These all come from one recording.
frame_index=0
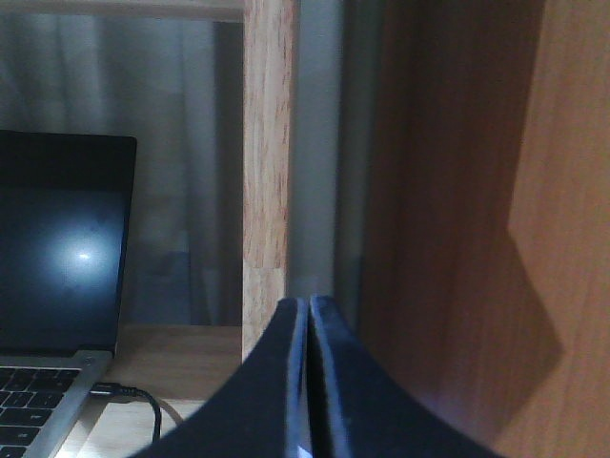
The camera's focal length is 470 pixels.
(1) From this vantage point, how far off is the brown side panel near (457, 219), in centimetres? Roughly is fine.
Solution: 40 centimeters
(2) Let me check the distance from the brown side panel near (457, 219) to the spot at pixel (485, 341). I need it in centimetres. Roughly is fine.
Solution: 10 centimeters
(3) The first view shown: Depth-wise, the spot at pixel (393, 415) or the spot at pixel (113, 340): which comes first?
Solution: The spot at pixel (393, 415)
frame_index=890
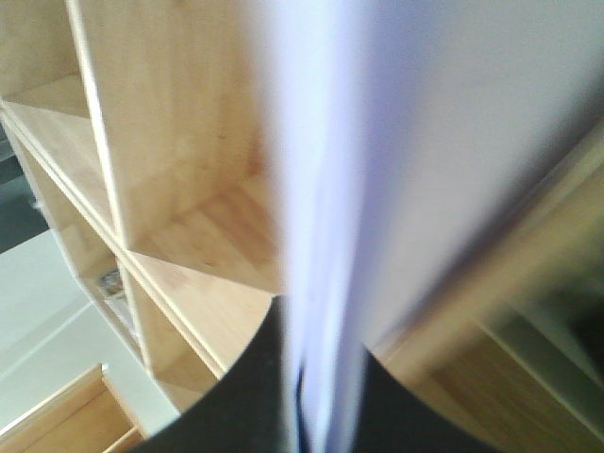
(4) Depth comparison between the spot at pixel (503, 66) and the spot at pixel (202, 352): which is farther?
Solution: The spot at pixel (202, 352)
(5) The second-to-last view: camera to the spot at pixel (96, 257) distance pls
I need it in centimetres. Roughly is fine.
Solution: 47 centimeters
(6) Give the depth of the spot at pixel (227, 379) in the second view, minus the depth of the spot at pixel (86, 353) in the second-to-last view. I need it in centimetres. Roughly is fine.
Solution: -36 centimeters
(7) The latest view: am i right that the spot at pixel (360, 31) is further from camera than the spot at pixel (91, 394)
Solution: No
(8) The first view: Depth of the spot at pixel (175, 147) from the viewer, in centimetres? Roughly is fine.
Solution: 61 centimeters
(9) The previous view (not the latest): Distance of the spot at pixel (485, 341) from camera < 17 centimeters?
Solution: No
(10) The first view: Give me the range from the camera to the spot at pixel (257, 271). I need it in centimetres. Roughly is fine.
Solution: 24 centimeters
